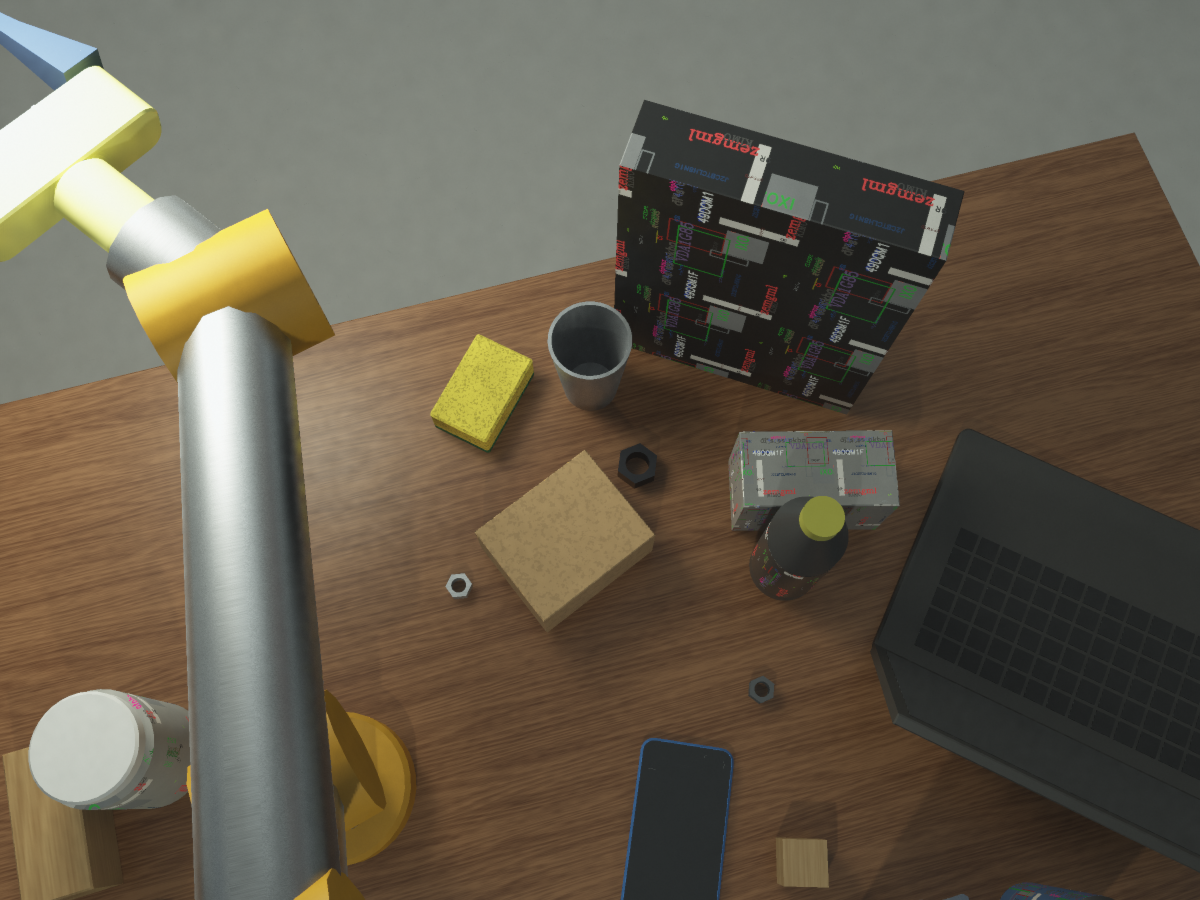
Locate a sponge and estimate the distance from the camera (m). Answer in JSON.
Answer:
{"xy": [483, 393], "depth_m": 0.941}

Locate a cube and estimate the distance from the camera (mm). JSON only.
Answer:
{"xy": [802, 862], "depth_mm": 823}

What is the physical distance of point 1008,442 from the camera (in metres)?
0.96

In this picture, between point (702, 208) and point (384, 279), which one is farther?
point (384, 279)

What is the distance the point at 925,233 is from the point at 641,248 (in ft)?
0.69

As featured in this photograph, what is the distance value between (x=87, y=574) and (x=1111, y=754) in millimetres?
861

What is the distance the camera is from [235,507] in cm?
57.8

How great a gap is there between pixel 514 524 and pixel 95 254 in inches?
54.56

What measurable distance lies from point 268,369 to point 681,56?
161.6 centimetres

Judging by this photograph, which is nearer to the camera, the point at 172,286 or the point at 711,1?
the point at 172,286

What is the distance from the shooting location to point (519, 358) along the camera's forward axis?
951mm

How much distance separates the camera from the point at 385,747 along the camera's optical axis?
2.778ft

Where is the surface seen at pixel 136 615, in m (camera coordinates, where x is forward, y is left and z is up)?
(0.913, 0.391, -0.140)

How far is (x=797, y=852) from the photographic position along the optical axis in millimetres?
825

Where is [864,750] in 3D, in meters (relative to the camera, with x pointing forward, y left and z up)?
(0.881, -0.215, -0.245)

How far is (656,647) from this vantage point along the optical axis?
906mm

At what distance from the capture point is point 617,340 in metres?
0.92

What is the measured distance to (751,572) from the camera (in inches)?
36.18

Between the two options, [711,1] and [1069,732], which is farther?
[711,1]
